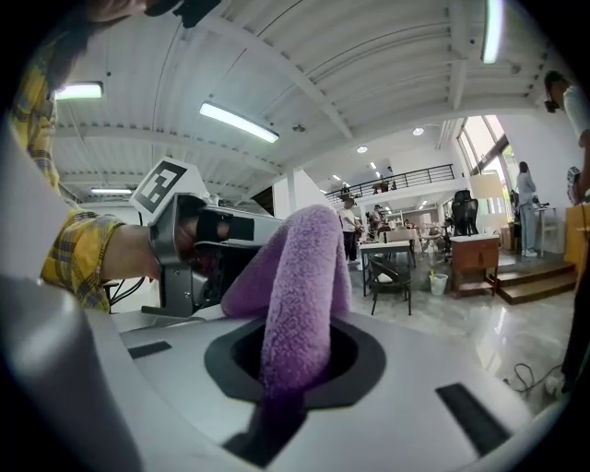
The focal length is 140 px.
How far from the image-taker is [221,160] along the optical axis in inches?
105.72

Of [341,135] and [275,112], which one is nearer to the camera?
[275,112]

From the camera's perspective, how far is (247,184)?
4.197 m

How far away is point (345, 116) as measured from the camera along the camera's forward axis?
181.8 cm

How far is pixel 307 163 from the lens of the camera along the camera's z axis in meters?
2.864

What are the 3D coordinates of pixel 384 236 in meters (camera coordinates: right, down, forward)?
(1.349, 0.009, 1.971)

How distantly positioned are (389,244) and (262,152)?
3004 mm

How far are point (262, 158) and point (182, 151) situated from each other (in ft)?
5.591

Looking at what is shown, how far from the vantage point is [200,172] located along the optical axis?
2.952 metres

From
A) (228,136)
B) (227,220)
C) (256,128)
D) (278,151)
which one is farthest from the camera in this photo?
(278,151)

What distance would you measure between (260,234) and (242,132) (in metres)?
2.782

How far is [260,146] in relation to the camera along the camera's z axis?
2466 millimetres

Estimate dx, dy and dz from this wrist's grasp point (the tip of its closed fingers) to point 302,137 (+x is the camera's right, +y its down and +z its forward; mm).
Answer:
(93, -1939, 2245)

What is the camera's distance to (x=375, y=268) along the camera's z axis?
1469 millimetres

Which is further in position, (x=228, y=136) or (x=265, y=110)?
(x=228, y=136)

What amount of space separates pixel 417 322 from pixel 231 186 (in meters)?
5.220

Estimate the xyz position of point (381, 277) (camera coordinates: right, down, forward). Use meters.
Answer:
(0.972, 0.495, 1.461)

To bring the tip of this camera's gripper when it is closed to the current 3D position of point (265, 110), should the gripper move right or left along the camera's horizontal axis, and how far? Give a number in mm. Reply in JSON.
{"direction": "left", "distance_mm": 472}

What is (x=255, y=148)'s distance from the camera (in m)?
2.536

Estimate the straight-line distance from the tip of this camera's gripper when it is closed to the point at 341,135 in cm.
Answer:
299.5

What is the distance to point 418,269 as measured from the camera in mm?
1741

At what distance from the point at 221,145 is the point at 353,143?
2.491 metres

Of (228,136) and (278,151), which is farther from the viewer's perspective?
(278,151)

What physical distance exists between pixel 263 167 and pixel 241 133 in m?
1.027

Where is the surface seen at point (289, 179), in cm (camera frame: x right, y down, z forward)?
(-22.0, -133.9, 315.2)

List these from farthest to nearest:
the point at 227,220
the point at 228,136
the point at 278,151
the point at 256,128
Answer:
the point at 278,151, the point at 228,136, the point at 256,128, the point at 227,220
